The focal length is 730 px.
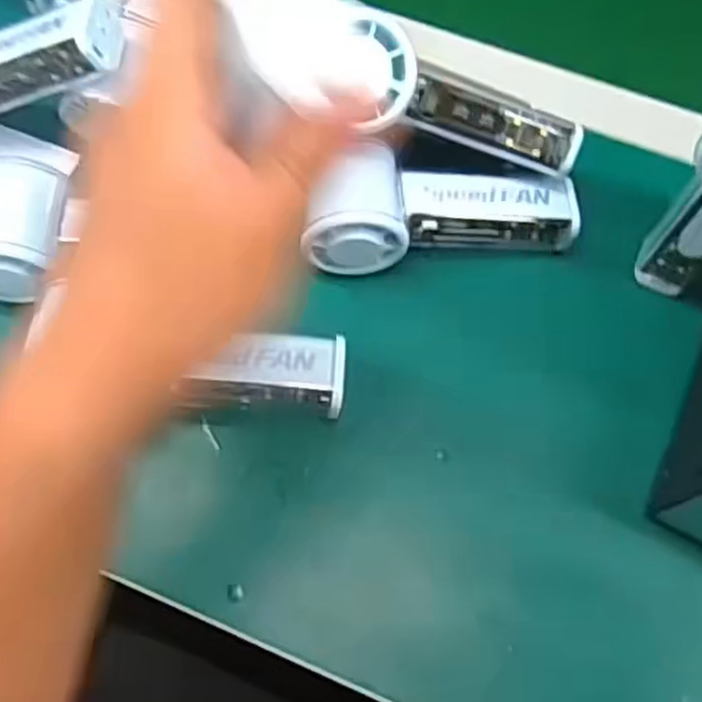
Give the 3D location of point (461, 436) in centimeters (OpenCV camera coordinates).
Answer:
(5.8, 4.2, 37.8)

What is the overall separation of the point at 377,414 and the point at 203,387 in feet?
0.301

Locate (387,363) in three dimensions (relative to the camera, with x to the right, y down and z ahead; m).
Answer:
(0.021, 0.005, 0.391)

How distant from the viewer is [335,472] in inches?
15.02

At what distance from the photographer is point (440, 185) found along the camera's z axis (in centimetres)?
39.4

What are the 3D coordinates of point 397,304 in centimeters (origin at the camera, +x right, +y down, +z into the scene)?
(2.6, -2.7, 39.8)

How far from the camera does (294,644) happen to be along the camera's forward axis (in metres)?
0.358

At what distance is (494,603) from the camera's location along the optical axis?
36.0cm

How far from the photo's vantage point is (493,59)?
45.2 cm

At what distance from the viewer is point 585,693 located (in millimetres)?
347

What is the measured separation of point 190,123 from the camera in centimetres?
18.6

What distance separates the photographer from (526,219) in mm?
402

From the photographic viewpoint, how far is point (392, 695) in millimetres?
351
